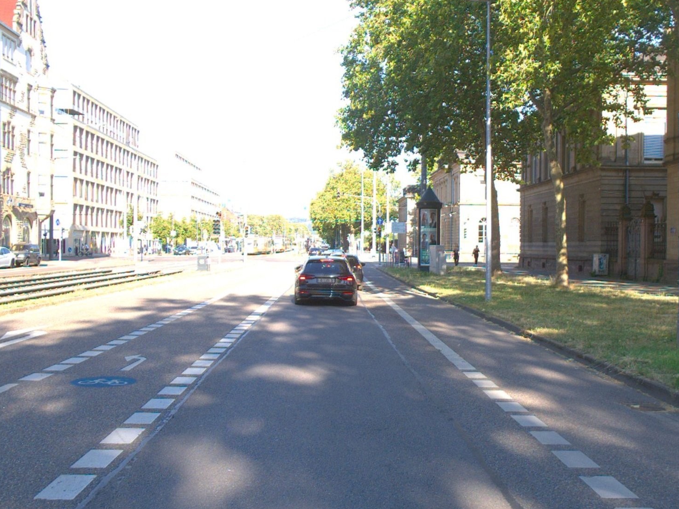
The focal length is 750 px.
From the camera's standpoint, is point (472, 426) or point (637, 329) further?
point (637, 329)

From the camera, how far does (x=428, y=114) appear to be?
31782mm

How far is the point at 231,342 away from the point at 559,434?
24.4ft

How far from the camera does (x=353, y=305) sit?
22.2 m

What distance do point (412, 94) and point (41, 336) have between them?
887 inches

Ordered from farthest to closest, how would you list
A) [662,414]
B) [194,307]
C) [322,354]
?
[194,307]
[322,354]
[662,414]

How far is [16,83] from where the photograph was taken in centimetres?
6428

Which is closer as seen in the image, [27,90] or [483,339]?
[483,339]

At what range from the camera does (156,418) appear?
7026 millimetres

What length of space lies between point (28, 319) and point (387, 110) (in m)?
23.0

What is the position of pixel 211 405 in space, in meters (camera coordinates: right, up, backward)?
(-1.29, -1.46, -7.60)

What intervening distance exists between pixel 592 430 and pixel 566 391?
6.86 ft

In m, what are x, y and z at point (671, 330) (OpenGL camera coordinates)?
(5.86, -1.28, -13.05)

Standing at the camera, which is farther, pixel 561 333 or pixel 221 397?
pixel 561 333

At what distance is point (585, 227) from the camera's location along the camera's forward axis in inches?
1614

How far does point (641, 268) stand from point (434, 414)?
95.1 feet

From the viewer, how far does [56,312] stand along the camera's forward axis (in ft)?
58.6

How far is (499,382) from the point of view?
9256 millimetres

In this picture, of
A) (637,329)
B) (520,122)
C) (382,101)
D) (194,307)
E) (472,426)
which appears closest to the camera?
(472,426)

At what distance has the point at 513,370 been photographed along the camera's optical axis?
1035 centimetres

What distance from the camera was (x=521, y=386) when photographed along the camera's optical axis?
29.5ft

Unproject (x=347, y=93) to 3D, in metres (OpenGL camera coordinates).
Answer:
(0.43, 8.20, -40.14)

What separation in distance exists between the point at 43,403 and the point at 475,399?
452 centimetres
